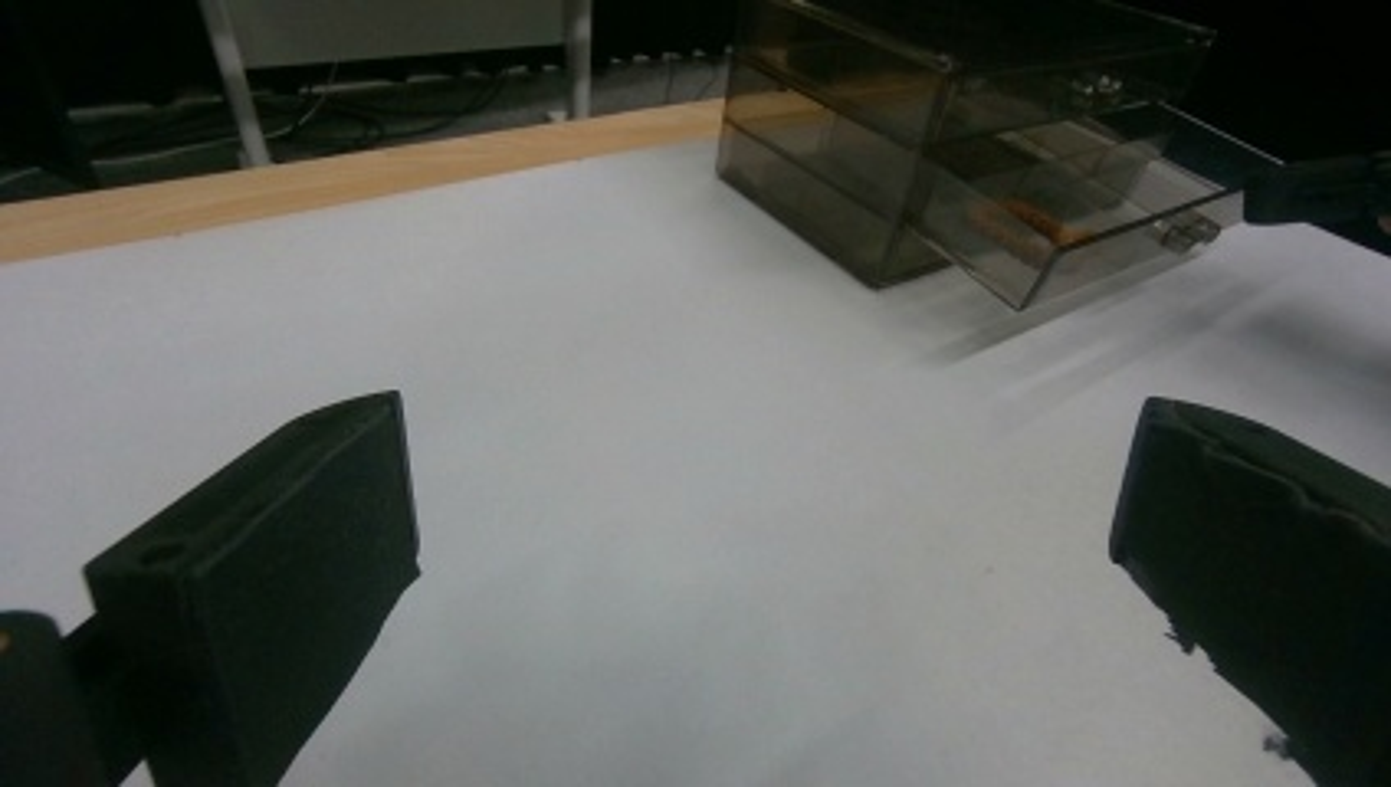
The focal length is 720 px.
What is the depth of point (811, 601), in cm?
21.1
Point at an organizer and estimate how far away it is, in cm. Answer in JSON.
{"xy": [959, 132], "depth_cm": 30.5}
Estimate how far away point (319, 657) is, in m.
0.069
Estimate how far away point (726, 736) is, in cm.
17.8
